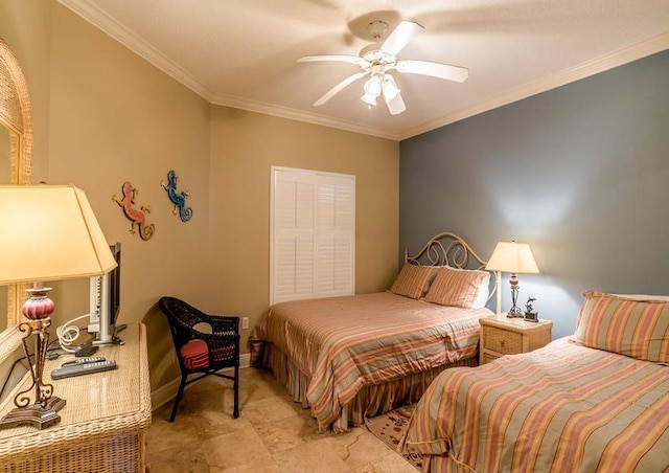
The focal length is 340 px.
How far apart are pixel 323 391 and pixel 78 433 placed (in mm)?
1620

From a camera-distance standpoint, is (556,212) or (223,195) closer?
(556,212)

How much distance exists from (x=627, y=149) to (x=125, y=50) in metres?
3.73

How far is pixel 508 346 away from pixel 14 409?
2.90 meters

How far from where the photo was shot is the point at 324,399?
235 centimetres

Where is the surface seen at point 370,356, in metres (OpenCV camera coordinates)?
(0.26, 0.86, 2.44)

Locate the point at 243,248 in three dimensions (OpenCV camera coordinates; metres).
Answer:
(-0.96, 0.13, 3.59)

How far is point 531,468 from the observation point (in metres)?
1.33

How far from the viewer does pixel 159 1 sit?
2045 mm

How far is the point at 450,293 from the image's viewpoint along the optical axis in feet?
11.4

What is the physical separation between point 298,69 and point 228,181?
1.31 meters

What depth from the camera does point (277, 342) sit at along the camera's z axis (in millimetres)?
3207

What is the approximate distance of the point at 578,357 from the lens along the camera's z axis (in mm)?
2041

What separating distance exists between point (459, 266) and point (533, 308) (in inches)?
35.5

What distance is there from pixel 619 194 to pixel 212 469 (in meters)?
3.40

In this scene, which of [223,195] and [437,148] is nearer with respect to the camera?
[223,195]

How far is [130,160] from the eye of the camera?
2.47 meters

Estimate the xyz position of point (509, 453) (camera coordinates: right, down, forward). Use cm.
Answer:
(72, 89, 141)

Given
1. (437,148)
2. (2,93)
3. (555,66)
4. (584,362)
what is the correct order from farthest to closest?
(437,148)
(555,66)
(584,362)
(2,93)

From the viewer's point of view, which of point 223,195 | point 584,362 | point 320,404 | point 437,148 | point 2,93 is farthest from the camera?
point 437,148

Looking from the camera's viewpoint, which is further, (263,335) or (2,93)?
(263,335)

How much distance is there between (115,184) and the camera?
2342 mm

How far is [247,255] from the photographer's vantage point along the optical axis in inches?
142
